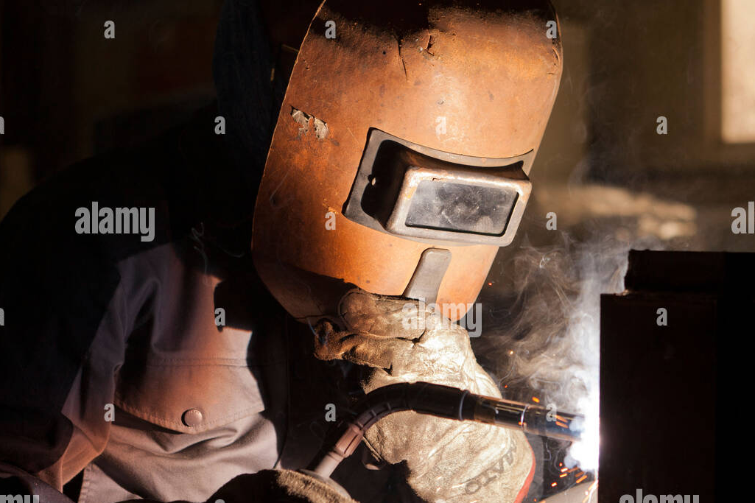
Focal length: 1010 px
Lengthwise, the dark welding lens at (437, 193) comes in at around 0.132m.
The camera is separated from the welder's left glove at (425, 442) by 0.883m.
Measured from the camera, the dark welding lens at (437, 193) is 0.764m away.
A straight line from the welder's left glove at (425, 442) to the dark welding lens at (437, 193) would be 0.233m long.
